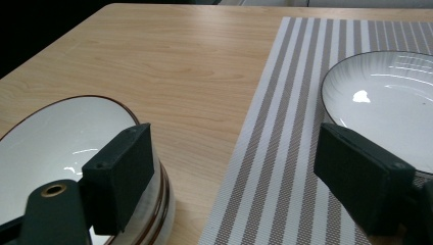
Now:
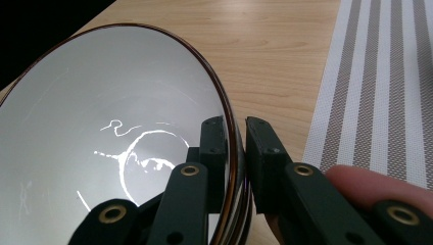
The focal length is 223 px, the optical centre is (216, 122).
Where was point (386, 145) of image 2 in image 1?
[284, 161]
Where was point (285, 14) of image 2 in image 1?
[230, 48]
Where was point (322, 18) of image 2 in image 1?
[258, 55]
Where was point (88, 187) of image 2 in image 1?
hidden
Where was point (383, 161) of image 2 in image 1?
[280, 173]
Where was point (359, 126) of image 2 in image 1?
[269, 146]
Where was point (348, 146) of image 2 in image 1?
[259, 162]
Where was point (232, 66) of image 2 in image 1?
[182, 93]
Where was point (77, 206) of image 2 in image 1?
hidden
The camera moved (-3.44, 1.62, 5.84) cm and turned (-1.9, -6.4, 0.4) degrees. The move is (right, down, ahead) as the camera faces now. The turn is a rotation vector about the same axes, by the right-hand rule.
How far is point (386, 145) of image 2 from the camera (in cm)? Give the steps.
In image 1: (284, 161)
Lens distortion: small
With the camera's turn undone = (284, 161) rotated by (1.9, 6.4, -0.4) degrees = (312, 154)
Parallax in x = 312 − 386 = -74 px
Pixels from centre = 312 − 216 = 96 px
Depth = (focal length × move right − pixels from centre × move ahead) ÷ parallax = (223 × (-3.44) − 96 × 5.84) ÷ (-74) = (-767.12 − 560.64) ÷ (-74) = -1327.76 ÷ (-74) = 17.9 cm
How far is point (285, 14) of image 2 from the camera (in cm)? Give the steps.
In image 1: (230, 48)
Lens distortion: small
With the camera's turn undone = (230, 48) rotated by (1.9, 6.4, -0.4) degrees = (255, 38)
Parallax in x = 255 − 285 = -30 px
Pixels from centre = 255 − 216 = 39 px
Depth = (focal length × move right − pixels from centre × move ahead) ÷ parallax = (223 × (-3.44) − 39 × 5.84) ÷ (-30) = (-767.12 − 227.76) ÷ (-30) = -994.88 ÷ (-30) = 33.2 cm
